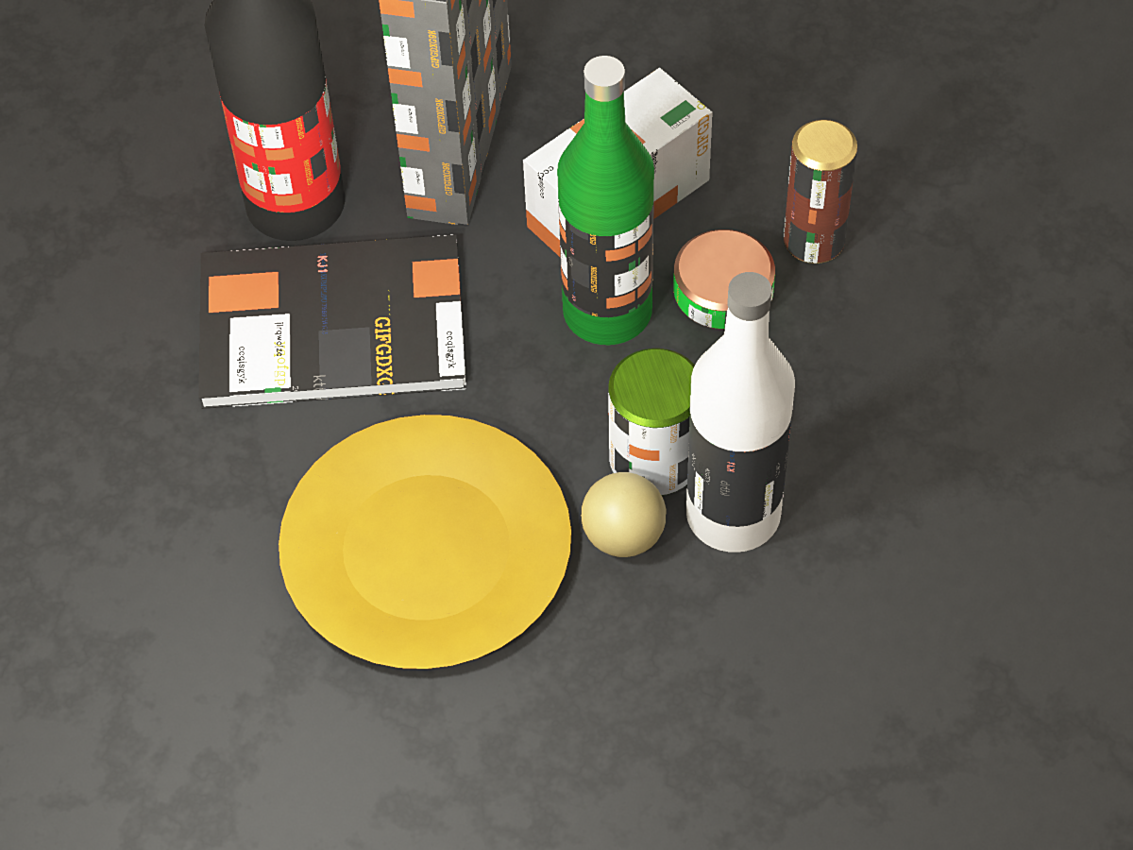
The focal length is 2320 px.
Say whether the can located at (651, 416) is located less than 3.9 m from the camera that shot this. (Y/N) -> Y
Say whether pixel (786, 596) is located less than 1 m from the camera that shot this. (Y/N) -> N
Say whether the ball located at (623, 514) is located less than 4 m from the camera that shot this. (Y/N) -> Y
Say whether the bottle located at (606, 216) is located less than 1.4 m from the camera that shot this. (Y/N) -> N
